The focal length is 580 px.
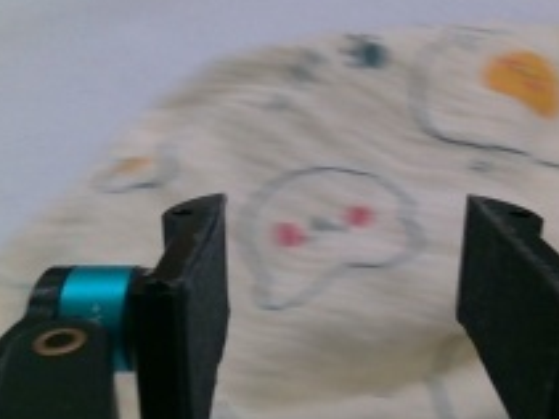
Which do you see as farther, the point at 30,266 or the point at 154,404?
the point at 30,266

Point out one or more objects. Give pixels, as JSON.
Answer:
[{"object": "cloth", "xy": [523, 83]}]

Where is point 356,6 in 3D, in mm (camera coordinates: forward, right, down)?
(317, 42, -112)

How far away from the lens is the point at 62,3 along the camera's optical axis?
0.279 metres

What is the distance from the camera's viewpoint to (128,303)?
0.075 meters

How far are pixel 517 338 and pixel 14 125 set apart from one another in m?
0.198

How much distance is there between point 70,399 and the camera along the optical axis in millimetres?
59

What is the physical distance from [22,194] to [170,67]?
92 millimetres

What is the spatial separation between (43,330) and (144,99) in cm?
18.1

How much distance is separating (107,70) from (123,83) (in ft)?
0.036

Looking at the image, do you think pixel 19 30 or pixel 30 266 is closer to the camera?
pixel 30 266

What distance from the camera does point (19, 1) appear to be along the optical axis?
27.5 cm

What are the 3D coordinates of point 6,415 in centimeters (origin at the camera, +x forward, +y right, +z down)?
(5.6, -2.7, 2.0)

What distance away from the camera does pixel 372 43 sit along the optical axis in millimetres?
211

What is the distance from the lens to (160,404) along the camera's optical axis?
74mm

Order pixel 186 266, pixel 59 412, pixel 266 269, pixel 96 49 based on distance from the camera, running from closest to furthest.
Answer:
pixel 59 412 < pixel 186 266 < pixel 266 269 < pixel 96 49

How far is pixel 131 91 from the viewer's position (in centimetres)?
24.1

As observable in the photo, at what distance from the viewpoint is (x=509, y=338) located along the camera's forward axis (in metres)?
0.083
